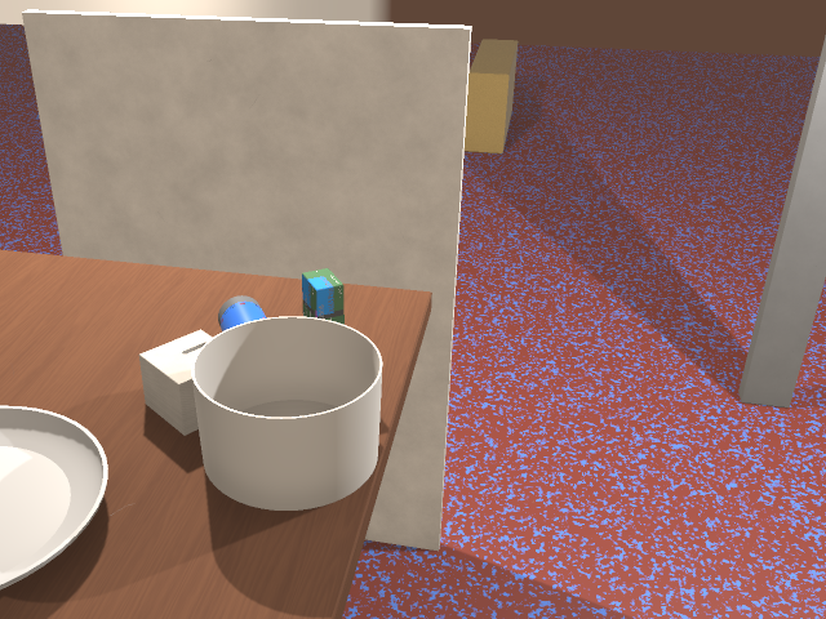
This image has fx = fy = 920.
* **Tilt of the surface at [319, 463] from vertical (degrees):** 2
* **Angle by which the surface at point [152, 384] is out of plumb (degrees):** 0
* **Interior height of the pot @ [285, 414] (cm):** 9.7
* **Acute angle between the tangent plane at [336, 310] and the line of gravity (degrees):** 0
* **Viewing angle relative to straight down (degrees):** 61
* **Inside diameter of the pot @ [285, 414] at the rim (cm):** 16.9
